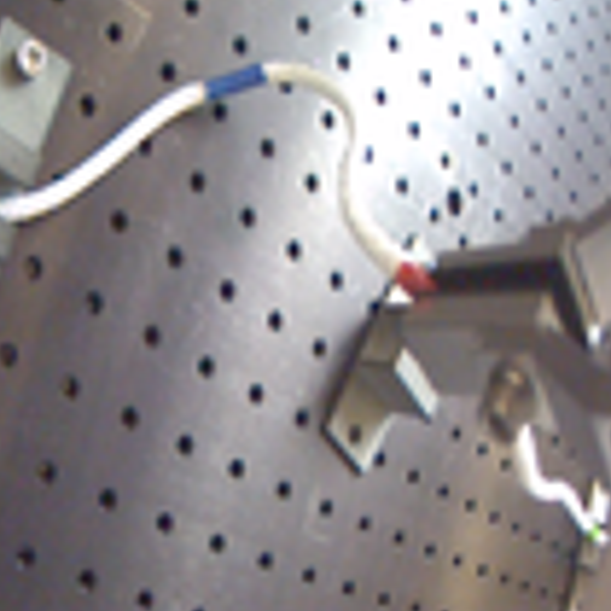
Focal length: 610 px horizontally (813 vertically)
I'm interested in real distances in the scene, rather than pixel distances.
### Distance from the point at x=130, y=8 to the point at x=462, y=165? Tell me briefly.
Around 18.9 cm, point to point.

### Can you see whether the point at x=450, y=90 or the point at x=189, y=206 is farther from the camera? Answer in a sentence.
The point at x=450, y=90 is farther.

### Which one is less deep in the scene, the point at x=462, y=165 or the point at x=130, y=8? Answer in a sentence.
The nearer one is the point at x=130, y=8.

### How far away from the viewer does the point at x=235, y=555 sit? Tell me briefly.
About 24.9 cm.

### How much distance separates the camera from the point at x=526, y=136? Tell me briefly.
Close to 36.2 cm.

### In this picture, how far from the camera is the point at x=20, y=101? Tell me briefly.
About 19.1 cm.

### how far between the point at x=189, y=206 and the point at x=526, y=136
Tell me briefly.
About 22.8 cm.

